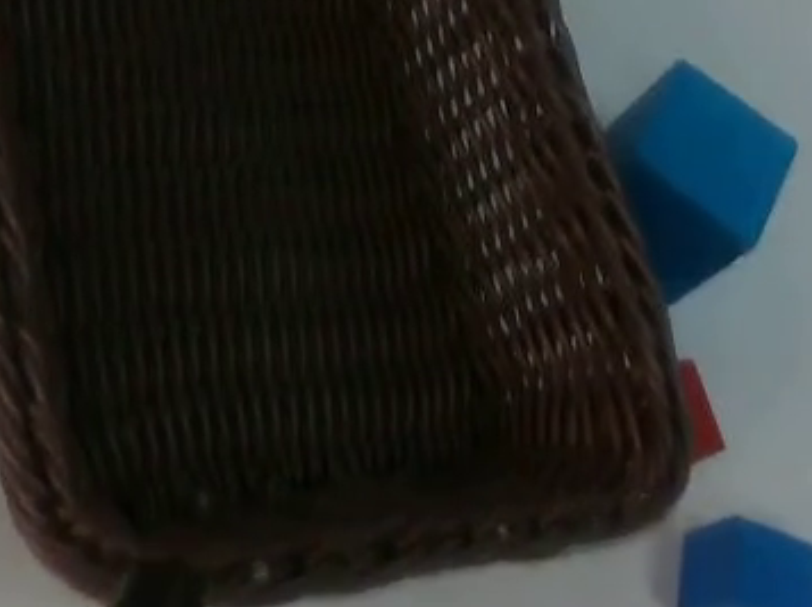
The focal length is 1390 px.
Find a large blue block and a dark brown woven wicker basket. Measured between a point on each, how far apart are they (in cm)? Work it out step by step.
Large blue block: at (701, 164), depth ≈ 44.8 cm
Dark brown woven wicker basket: at (317, 312), depth ≈ 42.5 cm
Difference in the image plane ≈ 13.2 cm
Depth difference = 44.8 − 42.5 = 2.3 cm
Distance = √(difference in the image plane² + depth difference²) = √(13.2² + 2.3²) = 13.4 cm
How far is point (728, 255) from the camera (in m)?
0.450
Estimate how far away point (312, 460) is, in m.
0.403
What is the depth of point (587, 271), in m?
0.404
